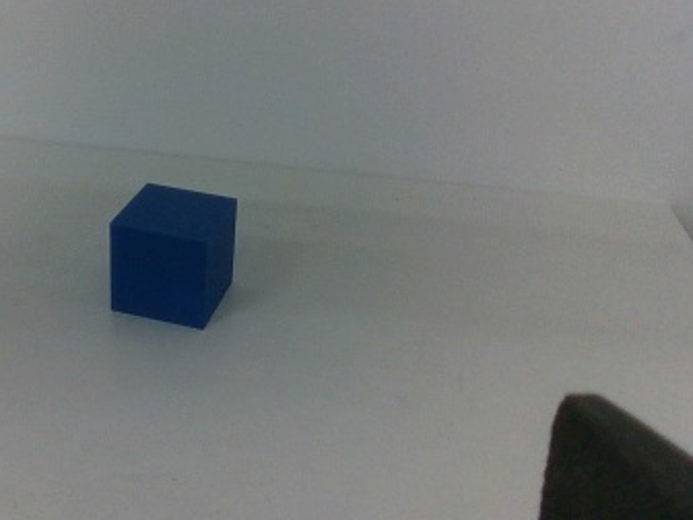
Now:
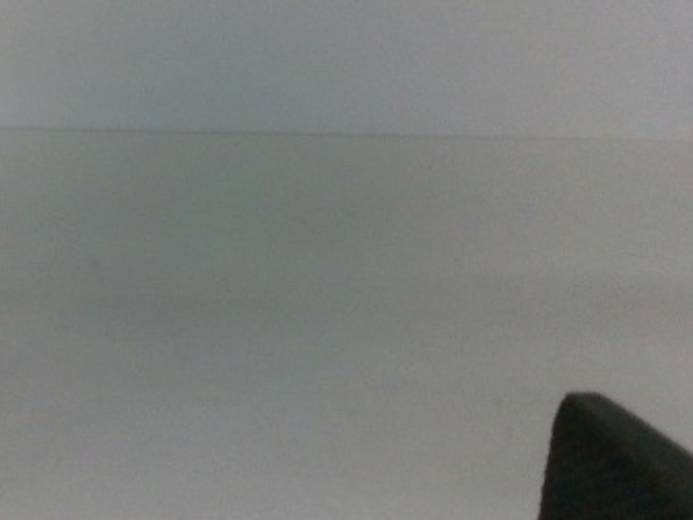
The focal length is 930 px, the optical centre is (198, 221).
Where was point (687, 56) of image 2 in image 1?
[649, 111]
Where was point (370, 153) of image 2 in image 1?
[335, 185]
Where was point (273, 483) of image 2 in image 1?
[212, 428]
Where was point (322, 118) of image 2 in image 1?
[291, 150]
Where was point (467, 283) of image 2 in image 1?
[428, 287]
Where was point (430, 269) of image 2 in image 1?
[391, 273]
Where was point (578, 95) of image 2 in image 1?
[543, 145]
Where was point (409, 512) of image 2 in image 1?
[358, 463]
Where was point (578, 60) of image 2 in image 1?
[544, 107]
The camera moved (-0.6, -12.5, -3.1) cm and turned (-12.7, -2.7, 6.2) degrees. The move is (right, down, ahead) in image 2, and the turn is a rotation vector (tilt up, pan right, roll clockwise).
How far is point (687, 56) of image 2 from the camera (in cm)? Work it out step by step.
In image 1: (649, 111)
Lens distortion: small
Corrected for the turn = (649, 111) rotated by (12.7, 2.7, -6.2) degrees = (706, -169)
Shift in y = -169 - 56 = -225 px
Pixels from centre = -169 - 221 = -390 px
Depth = (focal length * move down - pixels from centre * move ahead) / shift = (930 * (-12.5) - (-390) * (-3.1)) / (-225) = (-11625 - 1209) / (-225) = -12834 / (-225) = 57.0 cm
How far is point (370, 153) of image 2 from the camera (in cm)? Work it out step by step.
In image 1: (335, 185)
Lens distortion: small
Corrected for the turn = (335, 185) rotated by (12.7, 2.7, -6.2) degrees = (370, -46)
Shift in y = -46 - 153 = -199 px
Pixels from centre = -46 - 221 = -267 px
Depth = (focal length * move down - pixels from centre * move ahead) / shift = (930 * (-12.5) - (-267) * (-3.1)) / (-199) = (-11625 - 827.7) / (-199) = -12452.7 / (-199) = 62.6 cm
